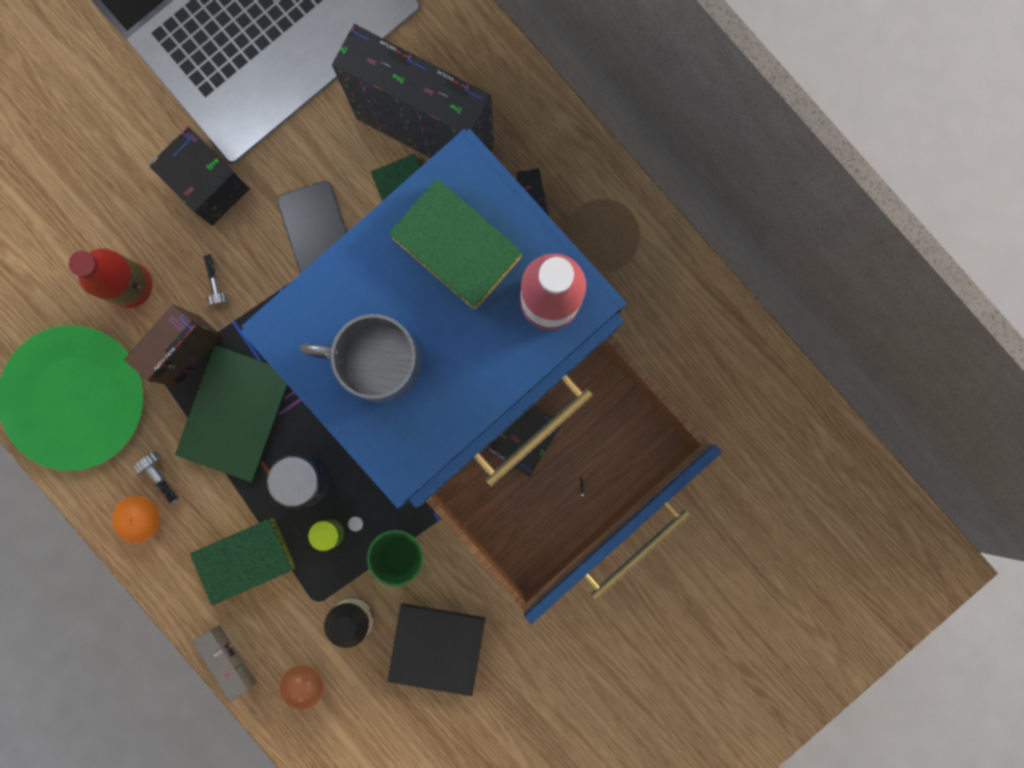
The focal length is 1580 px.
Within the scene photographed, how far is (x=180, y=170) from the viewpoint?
1.948 meters

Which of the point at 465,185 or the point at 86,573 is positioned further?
the point at 86,573

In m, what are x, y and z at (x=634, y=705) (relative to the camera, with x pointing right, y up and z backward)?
(0.158, -0.414, -2.037)

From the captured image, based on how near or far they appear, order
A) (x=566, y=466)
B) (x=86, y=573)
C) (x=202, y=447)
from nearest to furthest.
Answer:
1. (x=566, y=466)
2. (x=202, y=447)
3. (x=86, y=573)

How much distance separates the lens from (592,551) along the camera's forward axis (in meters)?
1.776

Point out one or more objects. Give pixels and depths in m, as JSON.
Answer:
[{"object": "bottle", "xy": [349, 622], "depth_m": 1.910}, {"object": "sponge", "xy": [242, 561], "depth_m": 2.008}]

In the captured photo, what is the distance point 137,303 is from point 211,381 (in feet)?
0.458

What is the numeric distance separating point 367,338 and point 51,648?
137.8cm

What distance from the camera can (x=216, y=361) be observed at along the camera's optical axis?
2.036 meters

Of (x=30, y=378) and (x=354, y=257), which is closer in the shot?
(x=354, y=257)

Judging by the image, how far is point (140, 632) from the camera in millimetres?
2710

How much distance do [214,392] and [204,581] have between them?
0.791 feet

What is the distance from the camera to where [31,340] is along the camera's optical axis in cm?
203.8

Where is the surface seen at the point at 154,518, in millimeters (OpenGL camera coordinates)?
(-453, -171, -2007)

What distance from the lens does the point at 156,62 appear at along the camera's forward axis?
6.769 feet

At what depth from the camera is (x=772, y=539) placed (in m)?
2.047

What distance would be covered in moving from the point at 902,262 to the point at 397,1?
83.7 cm

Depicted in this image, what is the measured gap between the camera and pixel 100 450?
2.037 m
